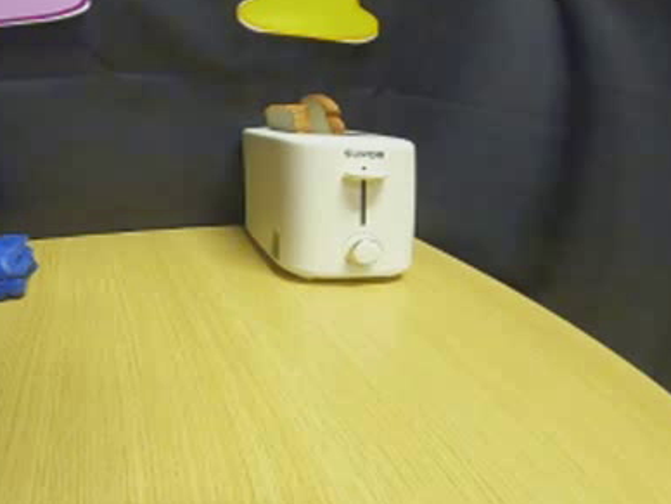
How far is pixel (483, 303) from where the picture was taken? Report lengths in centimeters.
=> 56 centimeters.
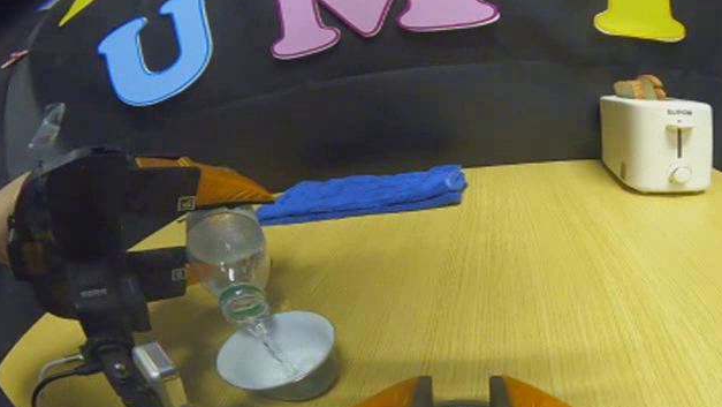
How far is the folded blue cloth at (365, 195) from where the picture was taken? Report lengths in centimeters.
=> 61 centimeters.
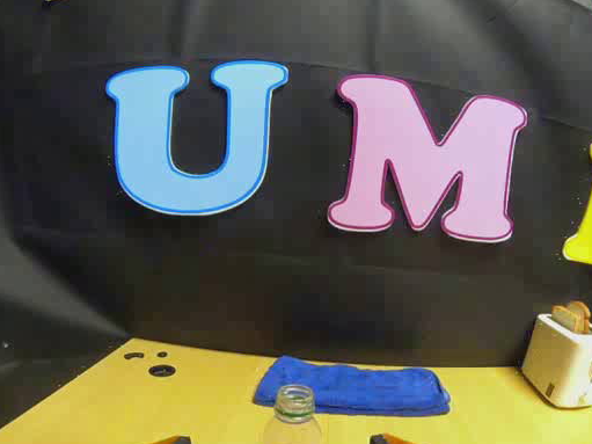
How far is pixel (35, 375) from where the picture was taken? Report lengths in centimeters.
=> 59 centimeters.
